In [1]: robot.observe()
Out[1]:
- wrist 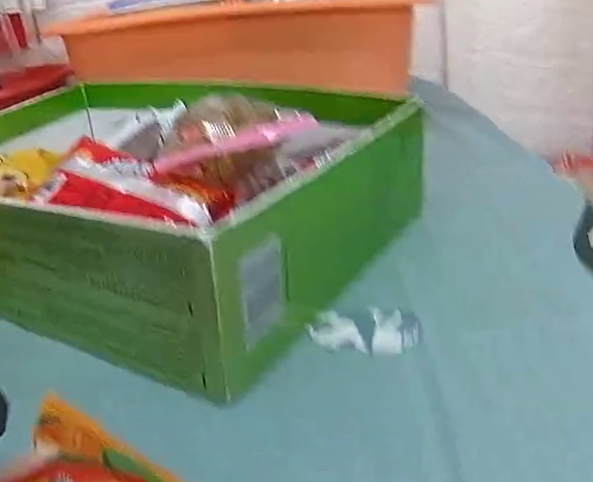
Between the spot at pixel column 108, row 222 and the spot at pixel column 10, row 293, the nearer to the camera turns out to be the spot at pixel column 108, row 222.
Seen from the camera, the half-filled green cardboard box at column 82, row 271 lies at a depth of 23 centimeters.
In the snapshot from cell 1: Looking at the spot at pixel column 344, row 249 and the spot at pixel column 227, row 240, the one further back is the spot at pixel column 344, row 249.
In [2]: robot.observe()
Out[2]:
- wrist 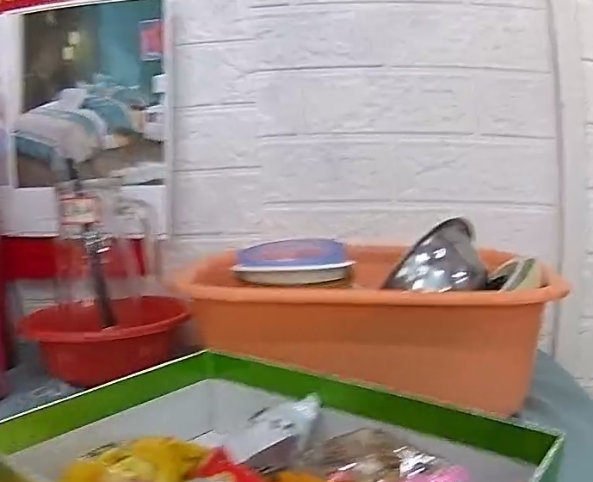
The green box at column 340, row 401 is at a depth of 41 centimeters.
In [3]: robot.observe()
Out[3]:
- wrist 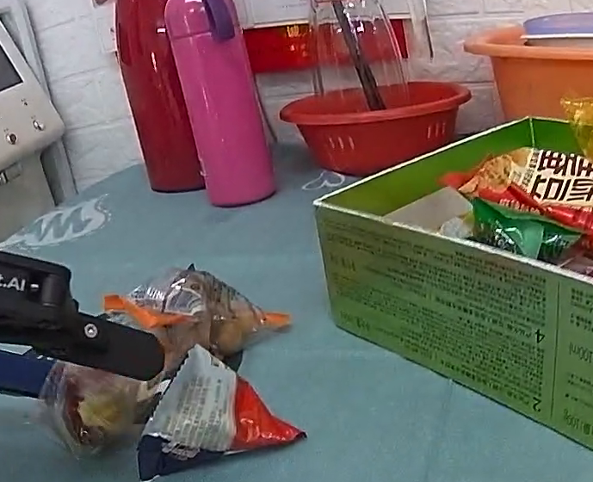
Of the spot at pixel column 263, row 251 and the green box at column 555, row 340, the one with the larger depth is the spot at pixel column 263, row 251.
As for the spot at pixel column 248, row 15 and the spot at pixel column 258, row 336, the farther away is the spot at pixel column 248, row 15.
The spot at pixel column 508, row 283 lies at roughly 23 centimeters from the camera.
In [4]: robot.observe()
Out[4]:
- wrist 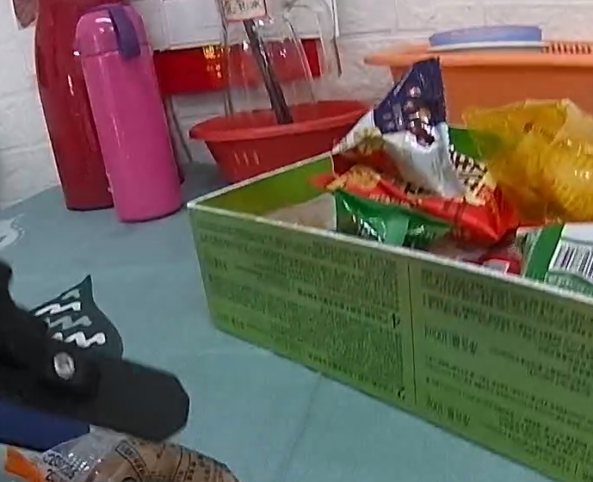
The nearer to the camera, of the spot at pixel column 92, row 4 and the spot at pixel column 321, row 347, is the spot at pixel column 321, row 347.
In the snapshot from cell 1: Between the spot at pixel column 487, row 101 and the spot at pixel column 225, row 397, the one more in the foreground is the spot at pixel column 225, row 397.
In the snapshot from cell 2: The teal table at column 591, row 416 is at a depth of 50 centimeters.
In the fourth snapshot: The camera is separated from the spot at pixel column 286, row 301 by 28 centimeters.
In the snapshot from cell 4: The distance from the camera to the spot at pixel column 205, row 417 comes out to 26 centimeters.
